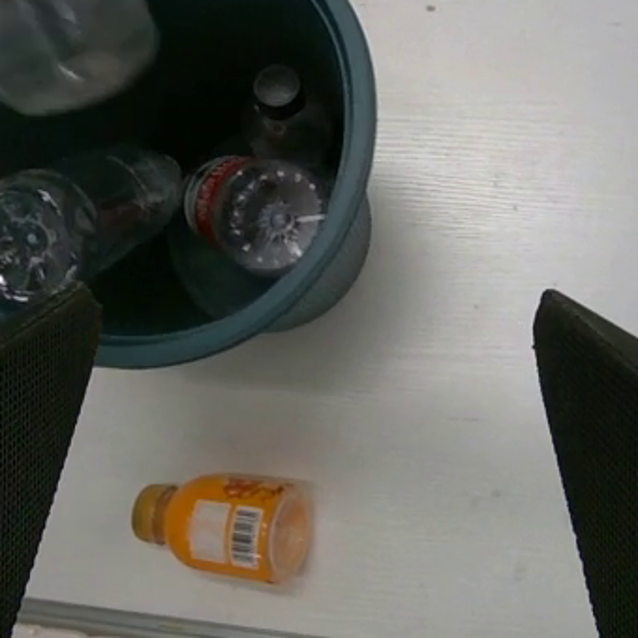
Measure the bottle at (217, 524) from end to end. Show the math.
Real size ≈ 12.7 cm
Edge pixels: (132, 515), (311, 535)
Size in pixels = √((311 − 132)² + (535 − 515)²) = 180 px
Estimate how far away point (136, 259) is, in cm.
51.7
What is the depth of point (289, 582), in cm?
52.4
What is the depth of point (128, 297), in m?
0.450
